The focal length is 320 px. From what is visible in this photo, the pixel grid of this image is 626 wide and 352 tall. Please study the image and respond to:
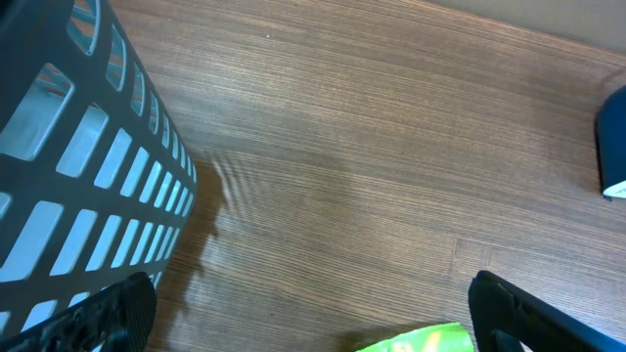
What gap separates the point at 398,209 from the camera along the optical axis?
330 millimetres

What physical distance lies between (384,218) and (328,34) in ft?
0.742

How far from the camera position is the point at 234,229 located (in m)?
0.316

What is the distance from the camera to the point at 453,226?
328 mm

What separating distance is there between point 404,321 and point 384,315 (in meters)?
0.019

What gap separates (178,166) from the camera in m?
0.230

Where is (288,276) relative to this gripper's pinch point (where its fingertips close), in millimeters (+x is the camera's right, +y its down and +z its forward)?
(-25, 62, 212)

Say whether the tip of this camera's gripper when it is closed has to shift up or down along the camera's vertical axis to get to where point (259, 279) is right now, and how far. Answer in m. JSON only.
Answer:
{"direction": "down", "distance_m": 0.065}

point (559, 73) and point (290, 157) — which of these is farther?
point (559, 73)

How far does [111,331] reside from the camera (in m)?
0.077

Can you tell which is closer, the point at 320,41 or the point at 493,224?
the point at 493,224

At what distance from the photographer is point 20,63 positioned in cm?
8.5

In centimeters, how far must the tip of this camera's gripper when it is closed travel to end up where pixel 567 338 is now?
6.1

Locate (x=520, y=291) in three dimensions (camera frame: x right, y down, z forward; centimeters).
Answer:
(5.1, 2.8, 7.7)

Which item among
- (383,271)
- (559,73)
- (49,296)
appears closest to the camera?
(49,296)

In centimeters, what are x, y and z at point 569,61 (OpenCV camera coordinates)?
(31.6, -14.3, 38.9)

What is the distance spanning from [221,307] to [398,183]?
215 mm

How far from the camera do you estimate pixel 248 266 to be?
0.307 metres

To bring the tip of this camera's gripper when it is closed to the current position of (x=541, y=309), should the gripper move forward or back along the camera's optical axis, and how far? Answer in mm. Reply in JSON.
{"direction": "back", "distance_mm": 27}

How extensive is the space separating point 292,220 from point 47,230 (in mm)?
222

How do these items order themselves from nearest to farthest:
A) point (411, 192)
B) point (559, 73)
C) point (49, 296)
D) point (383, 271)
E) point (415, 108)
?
point (49, 296), point (383, 271), point (411, 192), point (415, 108), point (559, 73)

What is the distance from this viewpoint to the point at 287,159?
1.105 feet

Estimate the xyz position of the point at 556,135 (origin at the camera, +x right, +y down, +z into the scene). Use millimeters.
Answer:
(278, -48, 362)

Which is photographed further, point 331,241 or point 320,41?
point 320,41

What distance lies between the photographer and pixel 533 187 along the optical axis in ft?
1.128

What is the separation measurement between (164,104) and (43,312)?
265 millimetres

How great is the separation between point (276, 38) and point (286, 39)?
0.012m
